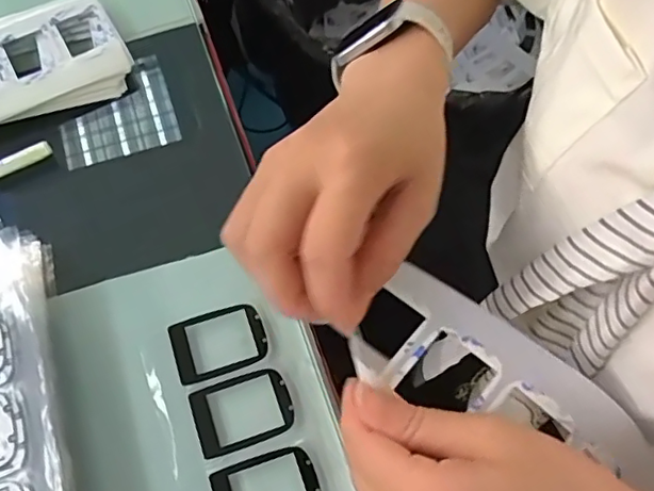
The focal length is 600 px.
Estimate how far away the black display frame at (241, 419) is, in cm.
31.7
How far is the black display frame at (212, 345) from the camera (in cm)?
33.5
